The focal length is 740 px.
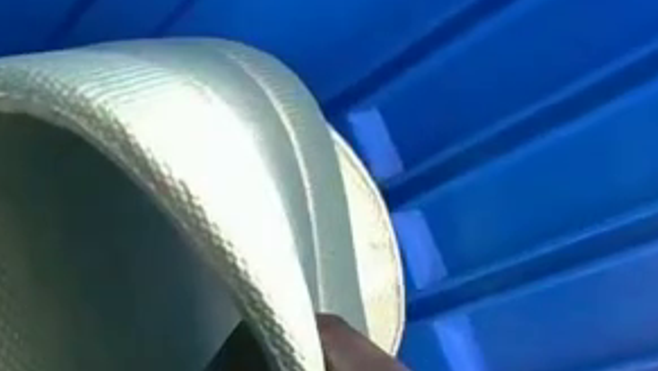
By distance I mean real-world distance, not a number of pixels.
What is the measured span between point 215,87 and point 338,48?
0.083 metres

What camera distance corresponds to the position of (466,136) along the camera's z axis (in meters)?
0.190

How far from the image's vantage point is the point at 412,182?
20.0cm

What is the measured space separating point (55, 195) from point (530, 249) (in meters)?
0.115

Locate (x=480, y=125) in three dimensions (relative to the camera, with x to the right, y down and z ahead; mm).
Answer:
(36, -15, 187)

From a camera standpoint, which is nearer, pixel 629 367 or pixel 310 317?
pixel 310 317

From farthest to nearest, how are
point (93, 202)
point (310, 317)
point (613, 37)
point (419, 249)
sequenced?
point (419, 249)
point (613, 37)
point (93, 202)
point (310, 317)

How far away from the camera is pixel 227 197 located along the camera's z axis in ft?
0.279

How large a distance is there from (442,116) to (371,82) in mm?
21

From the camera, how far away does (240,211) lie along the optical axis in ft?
0.282

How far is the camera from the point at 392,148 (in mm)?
203

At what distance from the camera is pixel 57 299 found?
126mm

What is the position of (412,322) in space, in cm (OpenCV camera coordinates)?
(2.2, 3.8, 20.6)

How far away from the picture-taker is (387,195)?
8.06 inches

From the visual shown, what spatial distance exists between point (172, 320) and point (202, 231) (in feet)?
0.187

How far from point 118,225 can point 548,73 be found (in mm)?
104

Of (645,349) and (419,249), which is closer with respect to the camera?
(645,349)

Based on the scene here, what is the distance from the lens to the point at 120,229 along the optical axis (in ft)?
0.413

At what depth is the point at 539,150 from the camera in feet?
0.587

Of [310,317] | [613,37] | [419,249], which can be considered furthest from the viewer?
[419,249]

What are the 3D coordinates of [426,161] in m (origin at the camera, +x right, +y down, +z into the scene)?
(0.025, -0.006, 0.197)

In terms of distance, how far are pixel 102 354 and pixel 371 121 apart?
10.2 cm

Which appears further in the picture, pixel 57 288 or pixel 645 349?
pixel 645 349
